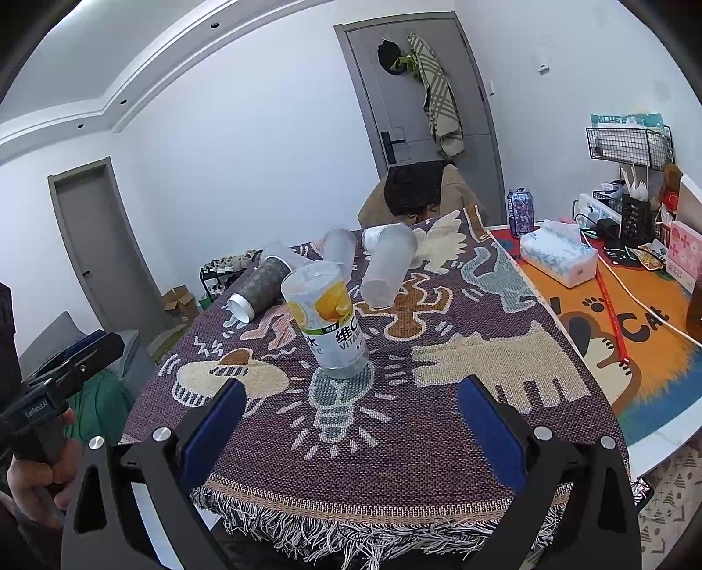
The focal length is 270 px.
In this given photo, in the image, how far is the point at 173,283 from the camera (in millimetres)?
2444

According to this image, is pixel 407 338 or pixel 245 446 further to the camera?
pixel 407 338

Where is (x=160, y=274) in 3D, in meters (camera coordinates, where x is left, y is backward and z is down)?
(2.079, -2.403, -0.286)

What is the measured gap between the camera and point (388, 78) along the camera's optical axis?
1.362m

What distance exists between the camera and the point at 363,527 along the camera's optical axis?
0.516ft

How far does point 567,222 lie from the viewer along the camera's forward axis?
545 mm

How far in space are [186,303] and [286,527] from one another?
9.166 feet

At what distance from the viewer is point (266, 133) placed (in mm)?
1657

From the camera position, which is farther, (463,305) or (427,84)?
(427,84)

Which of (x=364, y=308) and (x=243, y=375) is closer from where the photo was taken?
(x=243, y=375)

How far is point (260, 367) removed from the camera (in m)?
0.373

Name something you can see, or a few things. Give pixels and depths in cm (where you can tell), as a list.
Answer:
- orange mat (614, 316)
- tissue pack (560, 254): 33.8 cm
- soda can (521, 211): 50.3 cm
- wire rack (628, 143)

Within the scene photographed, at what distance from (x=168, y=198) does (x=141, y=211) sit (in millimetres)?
450

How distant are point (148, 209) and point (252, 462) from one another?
9.310 ft

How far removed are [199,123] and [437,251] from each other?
2.225 metres

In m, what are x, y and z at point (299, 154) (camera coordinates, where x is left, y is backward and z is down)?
(0.377, -1.732, -1.061)

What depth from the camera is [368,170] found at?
5.737 ft

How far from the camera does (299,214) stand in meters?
1.971
